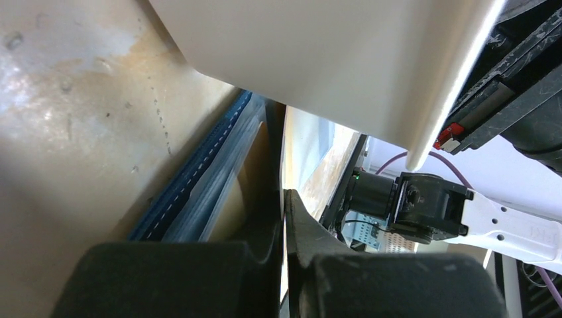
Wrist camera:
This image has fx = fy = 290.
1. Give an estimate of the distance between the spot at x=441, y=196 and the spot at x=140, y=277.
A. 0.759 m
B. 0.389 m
B
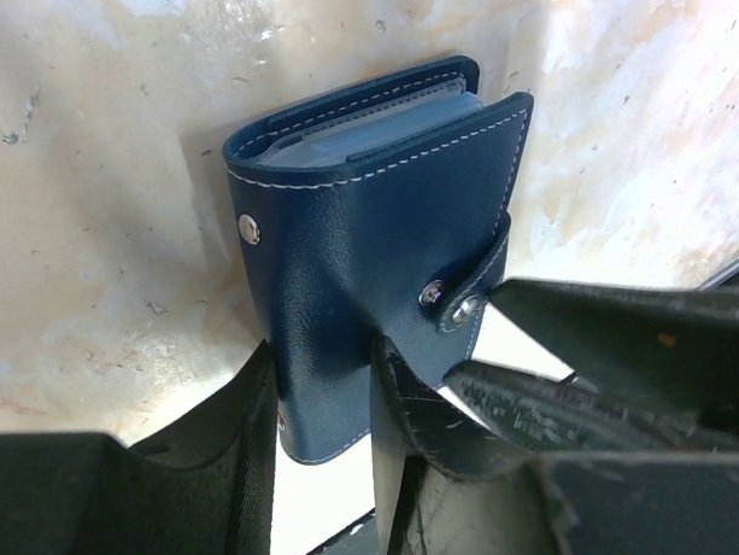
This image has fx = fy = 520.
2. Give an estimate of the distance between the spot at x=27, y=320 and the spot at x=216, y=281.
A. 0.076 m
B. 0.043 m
B
